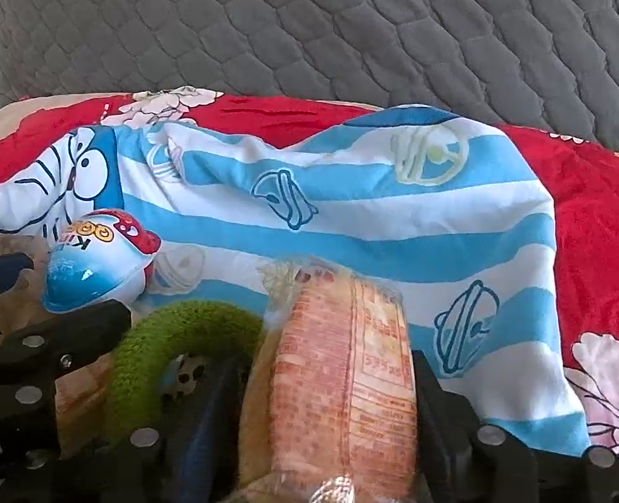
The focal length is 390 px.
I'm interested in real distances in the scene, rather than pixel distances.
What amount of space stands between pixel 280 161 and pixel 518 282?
131 mm

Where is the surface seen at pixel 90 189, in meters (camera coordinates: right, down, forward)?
(-0.145, -0.041, 0.227)

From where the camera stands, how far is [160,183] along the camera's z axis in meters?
0.23

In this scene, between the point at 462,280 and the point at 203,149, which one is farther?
the point at 203,149

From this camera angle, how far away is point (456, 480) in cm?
5.9

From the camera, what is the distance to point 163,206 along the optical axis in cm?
23.0

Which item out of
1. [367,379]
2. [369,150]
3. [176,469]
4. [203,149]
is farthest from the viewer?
[203,149]

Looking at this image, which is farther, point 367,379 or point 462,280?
point 462,280

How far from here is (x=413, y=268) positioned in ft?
0.58

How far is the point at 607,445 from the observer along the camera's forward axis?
10.4 cm

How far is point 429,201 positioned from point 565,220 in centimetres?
10.7

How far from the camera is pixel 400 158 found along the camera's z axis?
0.573 feet

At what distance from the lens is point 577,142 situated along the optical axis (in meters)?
0.29

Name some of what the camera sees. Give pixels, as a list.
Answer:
- green knitted ring [173, 336]

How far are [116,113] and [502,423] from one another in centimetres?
40.0

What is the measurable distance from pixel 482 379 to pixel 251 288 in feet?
0.38

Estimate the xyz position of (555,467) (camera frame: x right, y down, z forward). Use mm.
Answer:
(52, 46, 61)

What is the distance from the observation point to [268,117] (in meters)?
0.32
